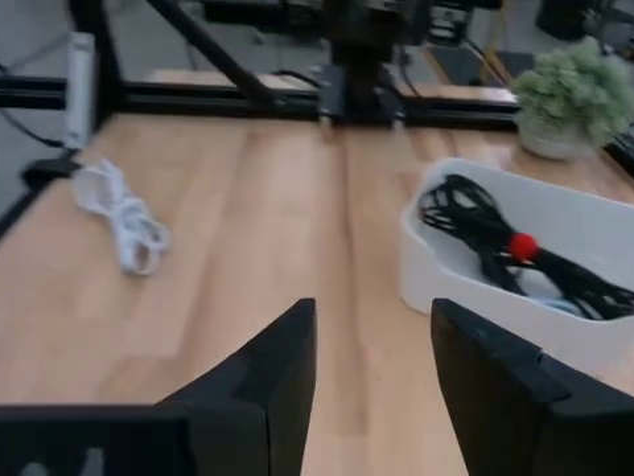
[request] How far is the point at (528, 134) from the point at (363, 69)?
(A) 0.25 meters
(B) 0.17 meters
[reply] (A) 0.25 meters
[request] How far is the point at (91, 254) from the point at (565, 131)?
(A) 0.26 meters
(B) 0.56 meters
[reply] (B) 0.56 meters
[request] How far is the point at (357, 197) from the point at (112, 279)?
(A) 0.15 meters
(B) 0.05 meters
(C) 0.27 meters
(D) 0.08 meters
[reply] (C) 0.27 meters
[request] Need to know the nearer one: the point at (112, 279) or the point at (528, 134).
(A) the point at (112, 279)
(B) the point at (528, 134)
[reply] (A) the point at (112, 279)
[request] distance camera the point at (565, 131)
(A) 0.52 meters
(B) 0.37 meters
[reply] (A) 0.52 meters
